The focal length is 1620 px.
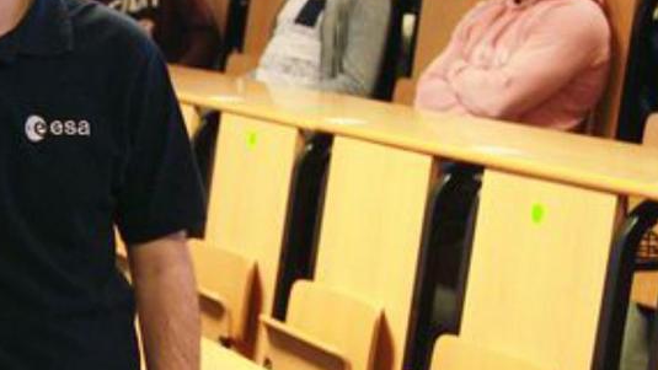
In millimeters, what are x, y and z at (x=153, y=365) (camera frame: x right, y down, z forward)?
(-150, 153, 1381)

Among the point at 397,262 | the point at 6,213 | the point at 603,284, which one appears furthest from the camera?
the point at 397,262

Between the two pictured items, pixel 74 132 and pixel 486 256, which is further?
pixel 486 256

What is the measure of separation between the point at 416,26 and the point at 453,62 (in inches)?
16.0

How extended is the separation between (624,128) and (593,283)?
4.33 ft

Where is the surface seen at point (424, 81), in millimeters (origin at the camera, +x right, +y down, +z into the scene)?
(222, -239, 3750)

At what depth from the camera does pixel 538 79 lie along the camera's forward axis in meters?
3.41

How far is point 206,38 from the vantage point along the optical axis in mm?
4951

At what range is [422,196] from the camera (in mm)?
2608

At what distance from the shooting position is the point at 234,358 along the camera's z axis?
94.3 inches

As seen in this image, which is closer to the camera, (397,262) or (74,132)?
(74,132)

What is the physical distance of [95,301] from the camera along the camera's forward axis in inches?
51.0

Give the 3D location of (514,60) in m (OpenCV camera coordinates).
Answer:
(0.40, -0.26, 3.45)

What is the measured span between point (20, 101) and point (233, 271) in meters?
1.73

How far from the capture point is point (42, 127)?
1.26 meters

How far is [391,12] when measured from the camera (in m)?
4.09

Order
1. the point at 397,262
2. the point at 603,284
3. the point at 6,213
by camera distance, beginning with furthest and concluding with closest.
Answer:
the point at 397,262 > the point at 603,284 > the point at 6,213

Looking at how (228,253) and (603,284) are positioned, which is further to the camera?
(228,253)

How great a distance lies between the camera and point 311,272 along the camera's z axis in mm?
3049

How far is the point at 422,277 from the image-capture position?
258cm

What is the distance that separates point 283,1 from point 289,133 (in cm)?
159

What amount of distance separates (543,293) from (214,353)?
1.62ft

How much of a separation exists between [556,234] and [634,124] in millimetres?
1239
